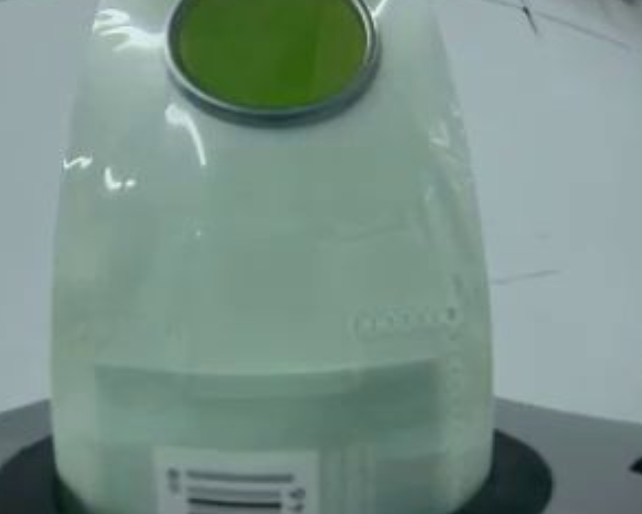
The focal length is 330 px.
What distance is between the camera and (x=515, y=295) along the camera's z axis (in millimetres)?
928

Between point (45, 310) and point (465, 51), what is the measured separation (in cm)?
151.7

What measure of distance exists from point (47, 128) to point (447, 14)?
4.619 feet

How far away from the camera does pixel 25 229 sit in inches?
25.43

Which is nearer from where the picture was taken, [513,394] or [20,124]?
[20,124]

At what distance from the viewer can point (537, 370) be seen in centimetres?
92.3

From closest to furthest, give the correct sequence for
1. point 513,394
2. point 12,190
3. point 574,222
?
point 12,190, point 513,394, point 574,222

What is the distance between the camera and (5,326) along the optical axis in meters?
0.613

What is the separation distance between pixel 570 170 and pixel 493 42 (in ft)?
1.804

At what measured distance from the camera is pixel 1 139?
0.641 m

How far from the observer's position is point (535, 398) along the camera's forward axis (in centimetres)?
91.5

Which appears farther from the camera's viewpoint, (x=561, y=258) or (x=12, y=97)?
(x=561, y=258)

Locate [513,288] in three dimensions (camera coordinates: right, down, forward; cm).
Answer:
(56.2, 10.1, 92.9)

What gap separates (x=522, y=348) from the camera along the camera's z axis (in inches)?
36.06

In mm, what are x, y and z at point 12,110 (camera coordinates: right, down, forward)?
(-891, -409, 654)

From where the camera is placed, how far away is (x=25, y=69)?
0.670 m

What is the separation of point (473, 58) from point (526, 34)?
0.407 metres

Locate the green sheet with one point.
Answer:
(273, 313)
